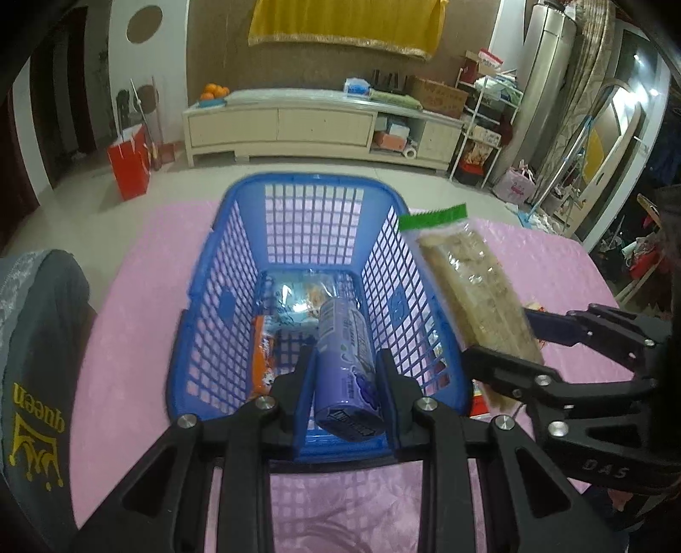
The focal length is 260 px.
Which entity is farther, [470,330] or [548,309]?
[548,309]

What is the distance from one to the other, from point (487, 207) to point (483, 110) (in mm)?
618

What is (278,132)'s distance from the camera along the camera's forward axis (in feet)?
3.949

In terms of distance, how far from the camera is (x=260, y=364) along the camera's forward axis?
0.221m

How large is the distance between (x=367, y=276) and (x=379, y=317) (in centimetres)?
6.0

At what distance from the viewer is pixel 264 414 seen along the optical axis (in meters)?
0.070

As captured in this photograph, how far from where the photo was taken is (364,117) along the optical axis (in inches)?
47.17

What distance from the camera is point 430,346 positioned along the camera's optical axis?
0.171 m

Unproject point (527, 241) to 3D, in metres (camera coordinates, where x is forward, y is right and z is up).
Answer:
(0.473, 0.408, 0.098)

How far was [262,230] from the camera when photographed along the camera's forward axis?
0.909ft

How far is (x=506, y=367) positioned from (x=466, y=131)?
1.652 meters

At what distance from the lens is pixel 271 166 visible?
1.289 metres

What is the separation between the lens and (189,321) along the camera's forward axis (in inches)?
5.42

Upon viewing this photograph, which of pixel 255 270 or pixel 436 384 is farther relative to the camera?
pixel 255 270

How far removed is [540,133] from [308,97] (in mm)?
1522

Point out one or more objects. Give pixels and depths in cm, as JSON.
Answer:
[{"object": "orange packet", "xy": [262, 362], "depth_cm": 22.2}, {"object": "light blue packet", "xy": [298, 304], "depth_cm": 25.4}, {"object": "purple snack roll", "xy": [347, 374], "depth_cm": 8.8}, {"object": "blue basket", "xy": [315, 183], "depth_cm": 24.9}]

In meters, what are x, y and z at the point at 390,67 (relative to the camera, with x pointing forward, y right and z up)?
(1.184, 0.281, 1.352)

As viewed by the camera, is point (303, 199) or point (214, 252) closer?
point (214, 252)
